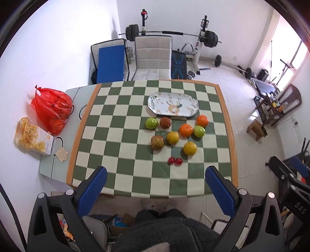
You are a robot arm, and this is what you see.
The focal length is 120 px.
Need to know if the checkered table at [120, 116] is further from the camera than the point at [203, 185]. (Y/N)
Y
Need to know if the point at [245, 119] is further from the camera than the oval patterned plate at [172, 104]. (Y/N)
Y
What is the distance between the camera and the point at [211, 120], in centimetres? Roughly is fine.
61 cm
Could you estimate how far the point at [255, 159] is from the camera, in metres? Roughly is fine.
1.21 m
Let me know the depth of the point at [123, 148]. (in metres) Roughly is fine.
0.54 m
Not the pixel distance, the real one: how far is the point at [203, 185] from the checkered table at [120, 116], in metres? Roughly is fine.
0.55 m
